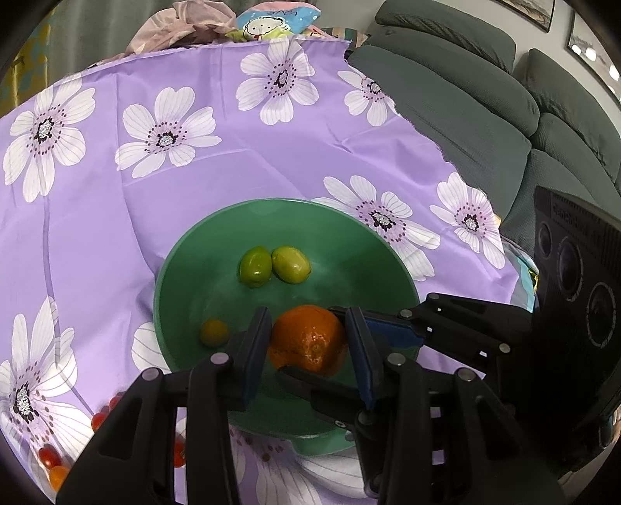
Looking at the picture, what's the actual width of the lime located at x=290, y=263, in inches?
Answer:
1.8 inches
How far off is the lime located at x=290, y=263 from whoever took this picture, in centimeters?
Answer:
24.5 centimeters
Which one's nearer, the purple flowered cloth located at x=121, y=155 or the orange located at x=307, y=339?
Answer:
The orange
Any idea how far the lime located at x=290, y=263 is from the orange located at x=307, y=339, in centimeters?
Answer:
14.4 centimeters
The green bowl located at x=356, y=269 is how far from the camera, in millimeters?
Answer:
252 millimeters
